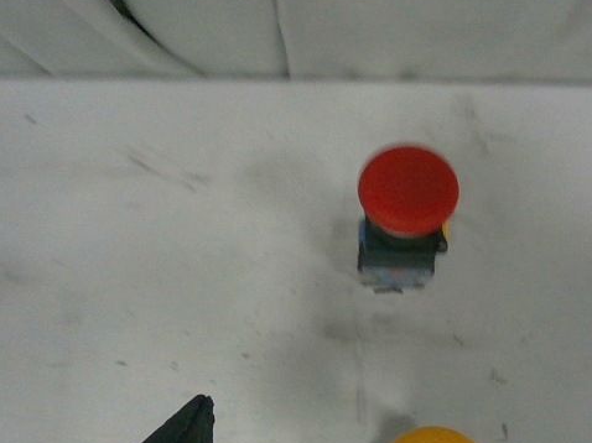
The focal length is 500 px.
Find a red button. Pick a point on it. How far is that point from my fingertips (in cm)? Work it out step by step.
Where the fingertips would meet: at (395, 397), depth ≈ 10.0 cm
Red button: at (409, 191), depth ≈ 18.5 cm
Ahead = object depth - fingertip depth = 18.5 - 10.0 = 8.5 cm
Right of the fingertips ≈ 1.2 cm
Down from the fingertips ≈ -5.8 cm
Straight-line distance = sqrt(ahead^2 + right^2 + down^2) = sqrt(8.5^2 + 1.2^2 + (-5.8)^2) = 10.4 cm
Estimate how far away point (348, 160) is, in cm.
27.5
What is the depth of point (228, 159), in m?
0.276
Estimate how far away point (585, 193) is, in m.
0.271
